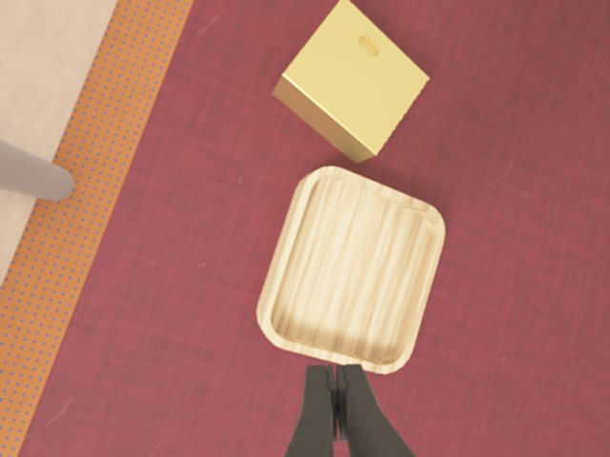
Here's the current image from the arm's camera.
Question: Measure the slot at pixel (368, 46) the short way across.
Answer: about 8 millimeters

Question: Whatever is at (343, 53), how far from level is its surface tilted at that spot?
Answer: about 0 deg

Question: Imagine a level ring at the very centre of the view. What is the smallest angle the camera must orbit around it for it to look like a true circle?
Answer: about 16 deg

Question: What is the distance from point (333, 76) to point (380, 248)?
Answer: about 128 millimeters

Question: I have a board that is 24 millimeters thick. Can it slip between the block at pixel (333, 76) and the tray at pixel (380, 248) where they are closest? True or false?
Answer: false

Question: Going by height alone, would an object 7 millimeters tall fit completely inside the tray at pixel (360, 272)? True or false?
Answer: true

